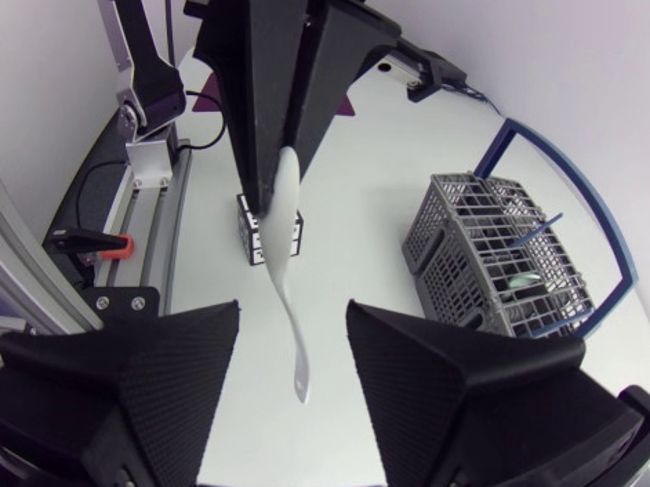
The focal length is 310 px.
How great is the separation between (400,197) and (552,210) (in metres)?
0.382

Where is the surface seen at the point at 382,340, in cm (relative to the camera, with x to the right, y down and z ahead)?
(1.6, 2.7, 8.3)

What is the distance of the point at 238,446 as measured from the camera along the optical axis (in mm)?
231

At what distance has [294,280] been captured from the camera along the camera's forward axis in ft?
1.165

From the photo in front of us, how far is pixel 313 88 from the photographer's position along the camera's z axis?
91mm

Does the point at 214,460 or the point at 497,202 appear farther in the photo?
the point at 497,202

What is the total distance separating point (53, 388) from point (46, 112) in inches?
68.20

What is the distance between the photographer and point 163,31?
197.1 cm

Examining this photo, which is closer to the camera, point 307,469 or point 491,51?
point 307,469

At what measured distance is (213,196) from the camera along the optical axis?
422 millimetres

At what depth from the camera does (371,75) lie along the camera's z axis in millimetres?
847

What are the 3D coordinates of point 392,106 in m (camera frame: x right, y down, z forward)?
(0.172, -0.332, 0.708)

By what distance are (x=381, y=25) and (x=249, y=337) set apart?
28.9 centimetres

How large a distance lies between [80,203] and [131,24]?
1.483 meters

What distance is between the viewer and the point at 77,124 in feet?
4.290

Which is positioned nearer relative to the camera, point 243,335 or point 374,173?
point 243,335

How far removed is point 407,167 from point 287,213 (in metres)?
0.492

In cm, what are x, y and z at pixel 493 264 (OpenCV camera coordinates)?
(15.0, 2.0, 25.1)

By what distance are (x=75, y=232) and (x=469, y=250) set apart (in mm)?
393

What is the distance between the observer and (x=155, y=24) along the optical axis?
1.854 metres

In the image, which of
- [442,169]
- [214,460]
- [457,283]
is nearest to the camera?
[214,460]

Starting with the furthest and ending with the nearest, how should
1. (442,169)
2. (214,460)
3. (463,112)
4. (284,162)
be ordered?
(463,112) > (442,169) > (214,460) > (284,162)

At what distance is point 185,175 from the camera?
0.416m
